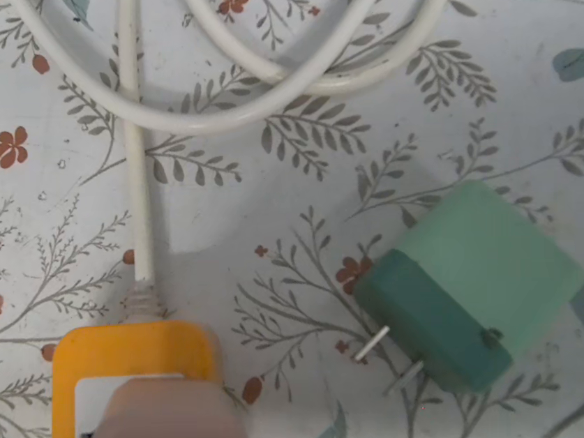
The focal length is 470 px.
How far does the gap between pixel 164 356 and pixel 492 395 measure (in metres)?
0.10

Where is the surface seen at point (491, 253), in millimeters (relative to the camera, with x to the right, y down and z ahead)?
(54, 9, 152)

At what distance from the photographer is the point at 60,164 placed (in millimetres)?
175

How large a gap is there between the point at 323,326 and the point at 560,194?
89mm

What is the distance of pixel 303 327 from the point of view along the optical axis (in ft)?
0.55

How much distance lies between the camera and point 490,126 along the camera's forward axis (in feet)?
0.62

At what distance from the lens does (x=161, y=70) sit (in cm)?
18.7

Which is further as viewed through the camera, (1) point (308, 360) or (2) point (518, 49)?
(2) point (518, 49)

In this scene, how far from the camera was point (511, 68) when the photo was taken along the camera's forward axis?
0.20 metres

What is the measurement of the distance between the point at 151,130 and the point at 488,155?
0.402ft

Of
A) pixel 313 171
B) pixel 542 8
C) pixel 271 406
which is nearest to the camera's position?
pixel 271 406

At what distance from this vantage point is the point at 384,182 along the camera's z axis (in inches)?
7.18

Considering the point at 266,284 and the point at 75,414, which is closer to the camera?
the point at 75,414

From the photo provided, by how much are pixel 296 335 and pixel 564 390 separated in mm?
82

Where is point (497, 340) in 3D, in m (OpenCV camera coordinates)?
(0.053, 0.031, 0.145)

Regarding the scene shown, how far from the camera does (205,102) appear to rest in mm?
185

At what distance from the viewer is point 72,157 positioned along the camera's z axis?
0.578ft
